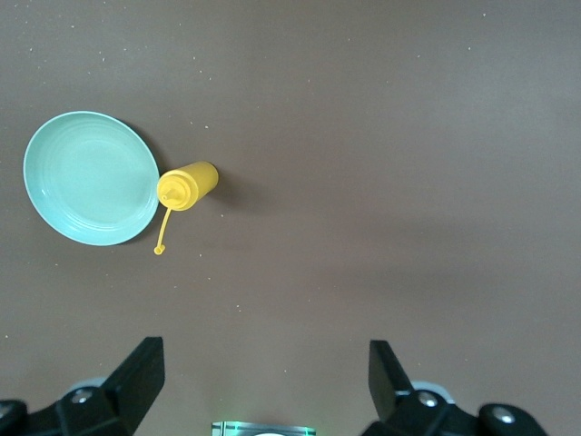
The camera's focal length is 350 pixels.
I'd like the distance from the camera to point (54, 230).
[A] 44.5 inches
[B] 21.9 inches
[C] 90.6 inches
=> B
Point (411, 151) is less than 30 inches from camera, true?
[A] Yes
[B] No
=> A
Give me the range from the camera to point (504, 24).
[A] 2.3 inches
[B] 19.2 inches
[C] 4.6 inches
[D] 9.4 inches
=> B
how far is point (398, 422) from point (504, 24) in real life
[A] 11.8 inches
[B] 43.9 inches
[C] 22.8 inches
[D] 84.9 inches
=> C
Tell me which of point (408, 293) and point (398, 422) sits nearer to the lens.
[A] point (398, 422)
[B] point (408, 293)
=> A
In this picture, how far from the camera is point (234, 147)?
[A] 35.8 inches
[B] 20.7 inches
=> B
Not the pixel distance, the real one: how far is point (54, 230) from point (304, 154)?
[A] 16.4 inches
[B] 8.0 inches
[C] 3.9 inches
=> A
